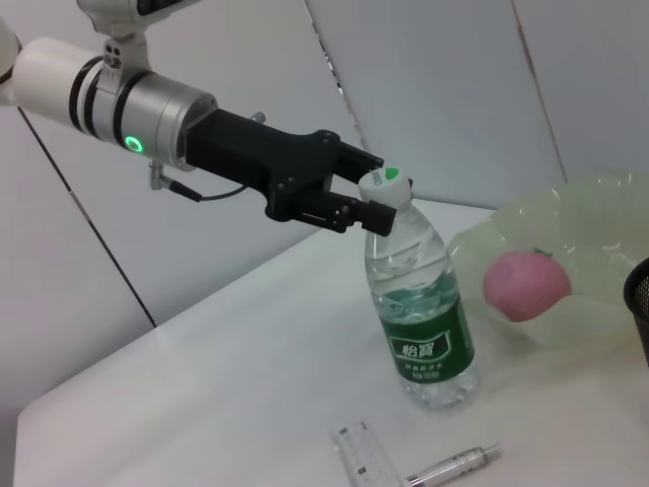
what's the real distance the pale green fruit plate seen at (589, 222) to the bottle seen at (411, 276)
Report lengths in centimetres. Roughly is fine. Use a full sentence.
The vector from the pale green fruit plate seen at (589, 222) to the bottle seen at (411, 276) has a length of 25 cm.
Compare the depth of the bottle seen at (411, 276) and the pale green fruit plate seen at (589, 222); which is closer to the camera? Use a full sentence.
Of the bottle seen at (411, 276) and the pale green fruit plate seen at (589, 222), the camera is closer to the bottle.
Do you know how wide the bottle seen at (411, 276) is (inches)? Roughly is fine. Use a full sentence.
Measured across, the bottle seen at (411, 276) comes to 2 in.
